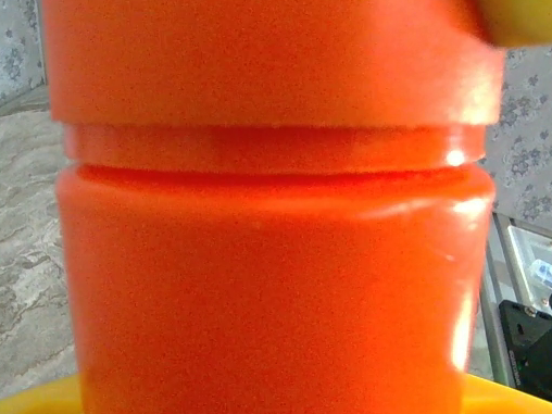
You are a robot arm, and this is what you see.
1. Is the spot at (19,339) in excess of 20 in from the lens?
No
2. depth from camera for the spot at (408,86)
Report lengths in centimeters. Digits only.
4.5
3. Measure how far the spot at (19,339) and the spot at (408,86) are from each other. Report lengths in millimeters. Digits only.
407
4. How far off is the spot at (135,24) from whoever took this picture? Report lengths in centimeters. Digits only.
4.3
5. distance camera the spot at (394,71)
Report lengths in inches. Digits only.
1.7
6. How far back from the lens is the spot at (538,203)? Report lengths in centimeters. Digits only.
68.6
